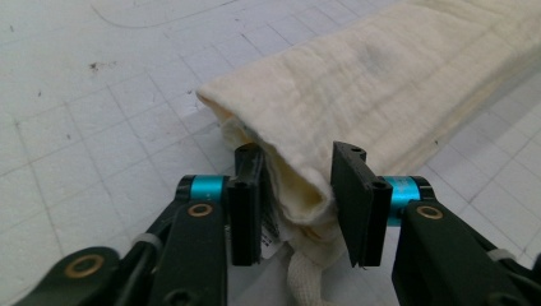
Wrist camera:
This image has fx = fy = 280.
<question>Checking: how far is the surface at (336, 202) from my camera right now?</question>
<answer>8.8 centimetres</answer>
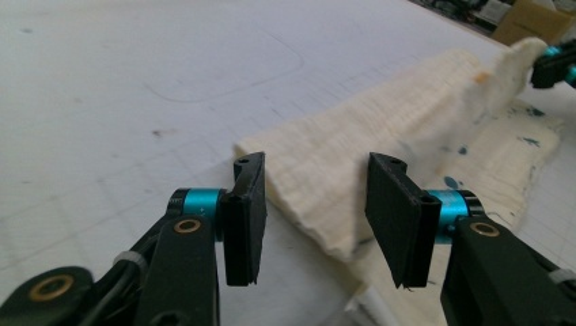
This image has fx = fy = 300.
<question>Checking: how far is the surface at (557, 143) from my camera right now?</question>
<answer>26.8 centimetres</answer>
